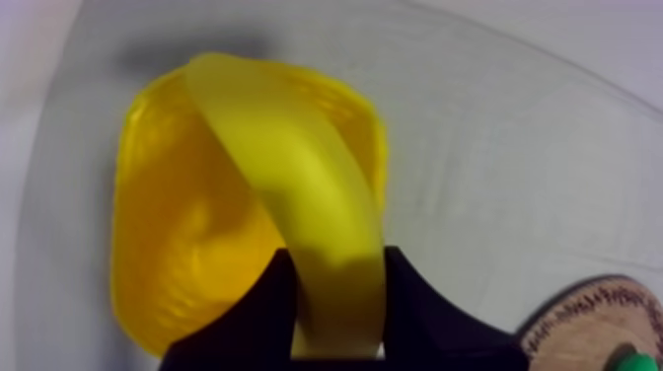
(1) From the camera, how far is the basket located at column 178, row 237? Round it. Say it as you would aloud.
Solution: Thirteen inches
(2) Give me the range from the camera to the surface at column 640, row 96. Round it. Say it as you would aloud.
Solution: Fifteen inches
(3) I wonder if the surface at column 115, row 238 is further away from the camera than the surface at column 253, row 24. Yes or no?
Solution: No
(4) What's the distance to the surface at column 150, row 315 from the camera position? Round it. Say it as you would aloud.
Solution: Eleven inches
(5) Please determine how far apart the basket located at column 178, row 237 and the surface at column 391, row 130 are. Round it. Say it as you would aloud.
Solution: Nine inches
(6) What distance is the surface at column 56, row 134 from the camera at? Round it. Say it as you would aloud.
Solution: Fourteen inches
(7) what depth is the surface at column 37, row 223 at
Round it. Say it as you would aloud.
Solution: Fourteen inches
